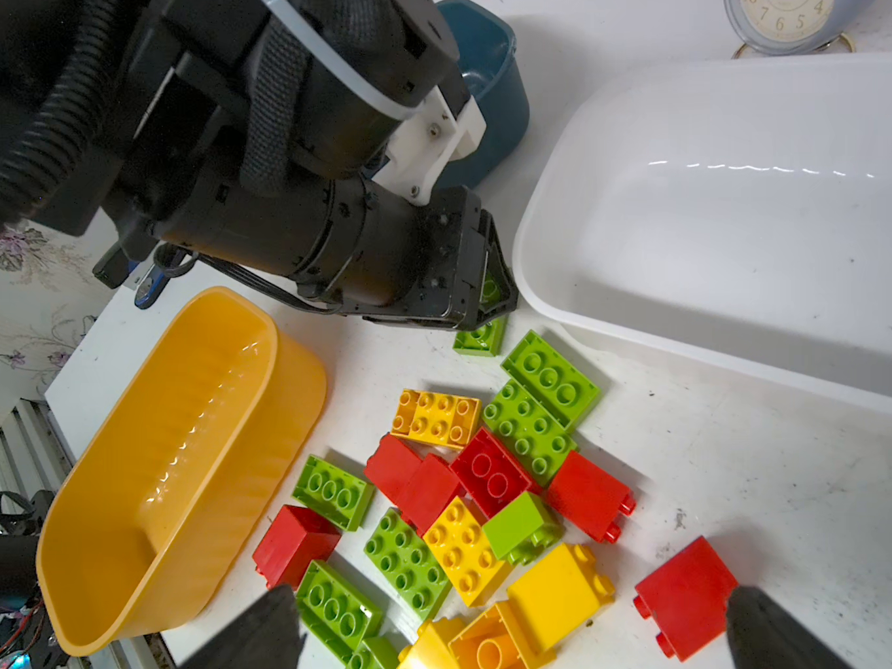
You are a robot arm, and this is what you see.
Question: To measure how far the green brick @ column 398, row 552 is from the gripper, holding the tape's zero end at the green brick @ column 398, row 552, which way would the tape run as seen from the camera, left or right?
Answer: Right

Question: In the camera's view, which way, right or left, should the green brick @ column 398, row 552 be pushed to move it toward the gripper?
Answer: Right

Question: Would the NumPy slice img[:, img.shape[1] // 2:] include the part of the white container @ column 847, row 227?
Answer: Yes

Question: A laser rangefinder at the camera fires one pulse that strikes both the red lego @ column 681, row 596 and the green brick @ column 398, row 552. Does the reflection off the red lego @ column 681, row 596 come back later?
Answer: No

